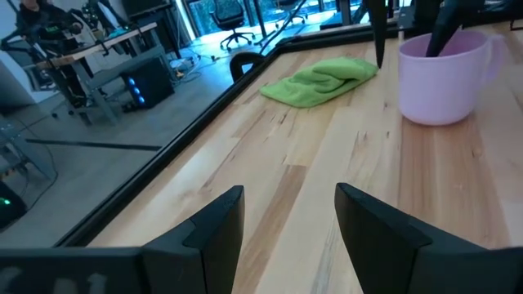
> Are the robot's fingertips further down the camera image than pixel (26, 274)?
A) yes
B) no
B) no
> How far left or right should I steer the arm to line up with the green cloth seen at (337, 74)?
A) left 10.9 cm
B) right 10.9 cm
B) right 10.9 cm
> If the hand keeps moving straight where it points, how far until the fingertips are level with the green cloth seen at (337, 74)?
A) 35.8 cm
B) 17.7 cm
A) 35.8 cm
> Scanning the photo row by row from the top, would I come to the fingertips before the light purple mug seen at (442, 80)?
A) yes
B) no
B) no
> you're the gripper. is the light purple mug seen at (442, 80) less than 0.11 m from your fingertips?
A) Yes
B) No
B) No
